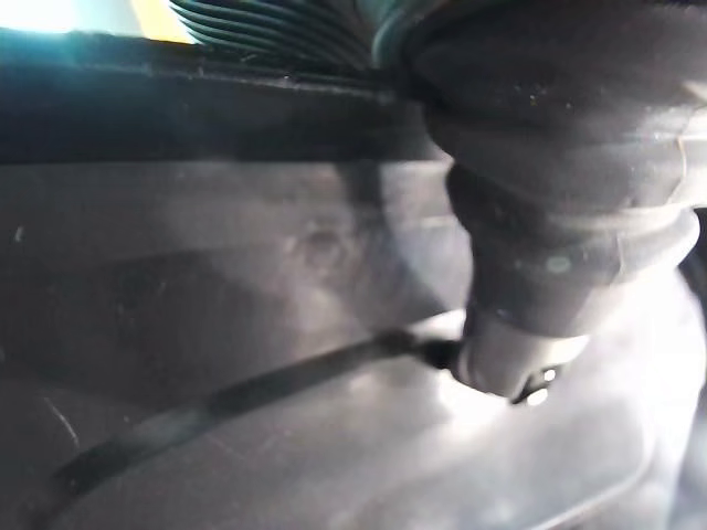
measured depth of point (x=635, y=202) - 48 millimeters
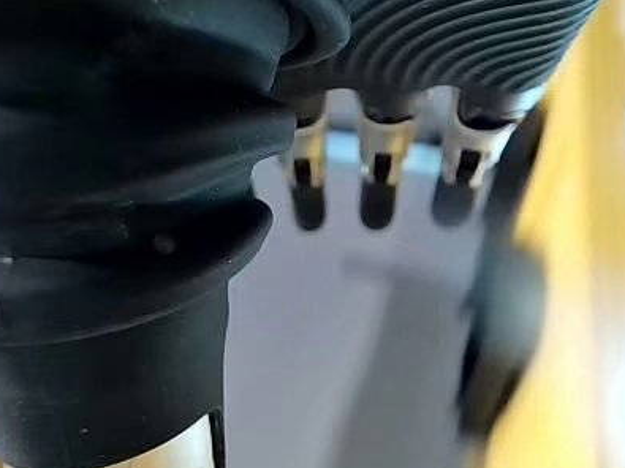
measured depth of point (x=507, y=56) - 97 millimeters
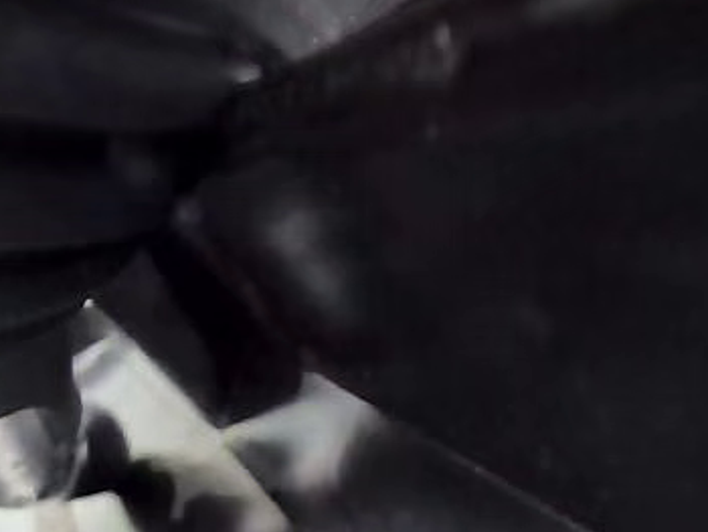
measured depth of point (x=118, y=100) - 47 millimeters
